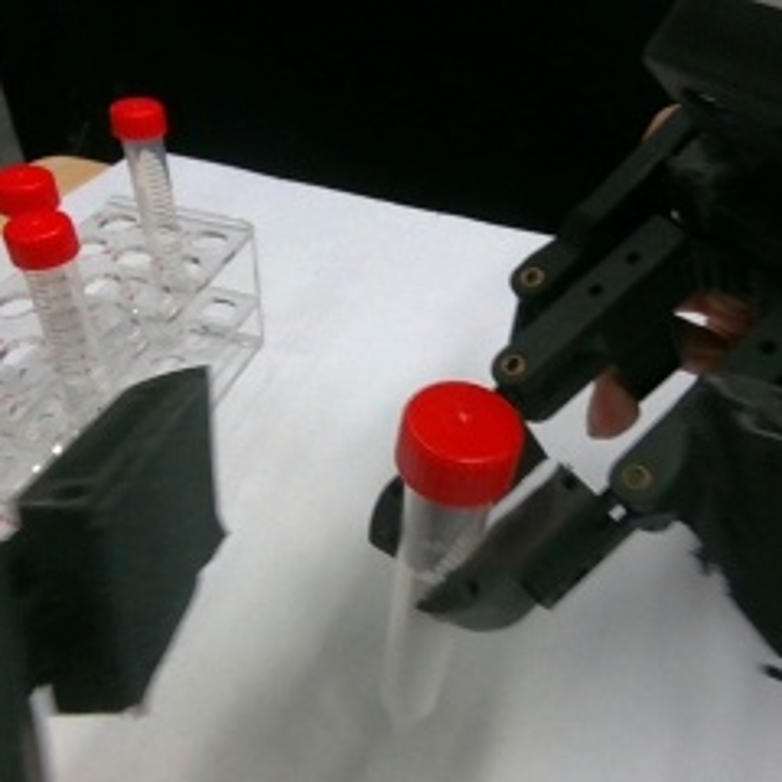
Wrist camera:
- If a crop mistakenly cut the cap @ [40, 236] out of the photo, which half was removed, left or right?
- Left.
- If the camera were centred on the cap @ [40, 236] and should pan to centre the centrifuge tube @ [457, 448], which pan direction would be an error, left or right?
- Left.
